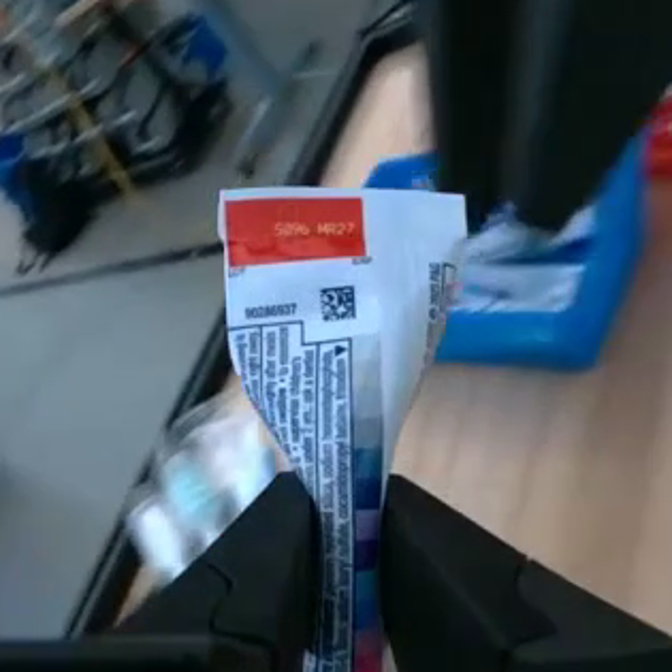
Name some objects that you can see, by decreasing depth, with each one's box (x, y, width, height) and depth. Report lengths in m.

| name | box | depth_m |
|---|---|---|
| blue plastic bin | [177, 13, 51, 68] | 3.202 |
| clear plastic package | [128, 390, 149, 192] | 0.319 |
| blue plastic bin | [367, 134, 279, 237] | 0.286 |

